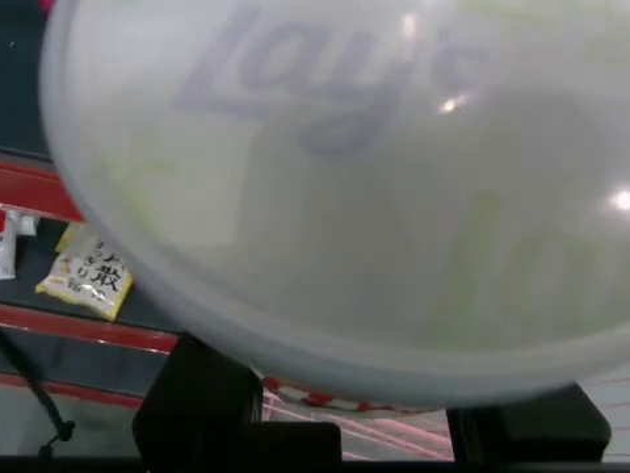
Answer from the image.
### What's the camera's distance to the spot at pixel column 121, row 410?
About 102.5 cm.

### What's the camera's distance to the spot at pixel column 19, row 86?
About 34.0 cm.

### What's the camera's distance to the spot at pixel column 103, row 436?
About 99.8 cm.

